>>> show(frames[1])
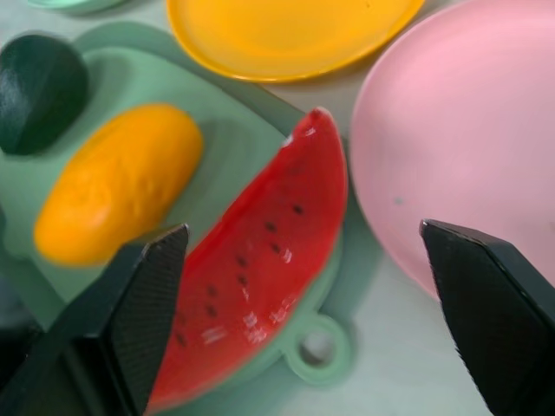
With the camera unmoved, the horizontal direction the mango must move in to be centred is right.
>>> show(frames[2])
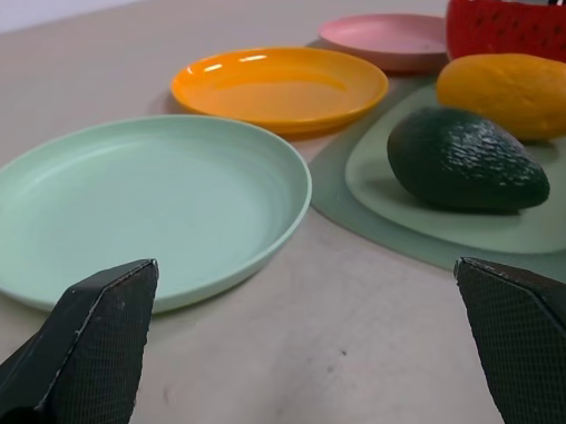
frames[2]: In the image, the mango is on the right.
